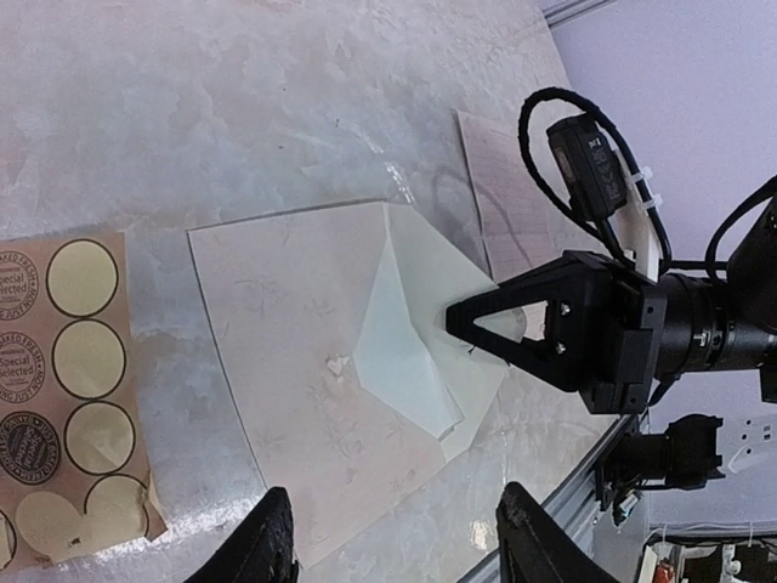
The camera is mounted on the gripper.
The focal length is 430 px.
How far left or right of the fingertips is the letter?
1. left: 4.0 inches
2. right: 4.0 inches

2.

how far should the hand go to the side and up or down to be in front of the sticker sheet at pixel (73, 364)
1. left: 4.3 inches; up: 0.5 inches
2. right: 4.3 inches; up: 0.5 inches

1.

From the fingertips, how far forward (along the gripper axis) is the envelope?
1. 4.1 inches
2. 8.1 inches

1.

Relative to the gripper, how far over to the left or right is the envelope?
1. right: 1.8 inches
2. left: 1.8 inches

2.

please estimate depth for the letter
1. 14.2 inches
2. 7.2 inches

1.

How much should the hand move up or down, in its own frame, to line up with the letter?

up: 0.6 inches

